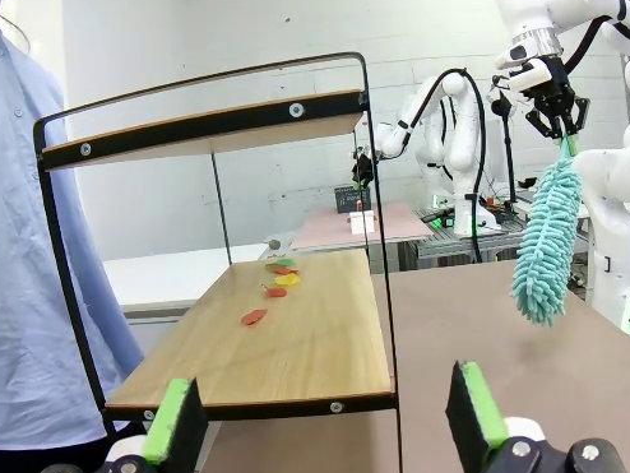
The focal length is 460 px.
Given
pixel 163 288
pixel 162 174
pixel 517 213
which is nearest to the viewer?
pixel 163 288

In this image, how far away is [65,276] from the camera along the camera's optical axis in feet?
0.891

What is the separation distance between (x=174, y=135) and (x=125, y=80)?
2476 mm

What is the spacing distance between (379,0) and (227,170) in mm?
1831

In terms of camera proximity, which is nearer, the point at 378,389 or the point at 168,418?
the point at 168,418

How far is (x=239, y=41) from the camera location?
11.215 ft

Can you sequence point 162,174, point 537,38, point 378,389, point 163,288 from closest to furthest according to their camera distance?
point 378,389 < point 537,38 < point 163,288 < point 162,174

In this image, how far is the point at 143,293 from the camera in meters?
1.187

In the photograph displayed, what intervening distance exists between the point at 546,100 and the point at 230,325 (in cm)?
66.2

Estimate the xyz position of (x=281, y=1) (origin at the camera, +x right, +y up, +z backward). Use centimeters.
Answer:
(-24.8, 186.8, -334.7)

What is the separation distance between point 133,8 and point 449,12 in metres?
2.395

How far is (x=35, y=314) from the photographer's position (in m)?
0.439

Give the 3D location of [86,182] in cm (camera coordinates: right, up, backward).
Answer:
(-103.5, 24.7, -190.9)

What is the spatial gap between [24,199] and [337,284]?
1.202 ft

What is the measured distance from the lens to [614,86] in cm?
333.8

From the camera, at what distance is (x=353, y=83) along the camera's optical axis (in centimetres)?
344.5

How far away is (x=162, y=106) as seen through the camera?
2.877m

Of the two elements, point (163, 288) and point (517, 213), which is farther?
point (517, 213)

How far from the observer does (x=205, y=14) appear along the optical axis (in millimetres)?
3382

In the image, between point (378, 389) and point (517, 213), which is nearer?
point (378, 389)

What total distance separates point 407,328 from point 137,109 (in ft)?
7.468

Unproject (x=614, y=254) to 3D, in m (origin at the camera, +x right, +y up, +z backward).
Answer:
(0.623, -0.035, -0.821)

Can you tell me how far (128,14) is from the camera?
2.406m
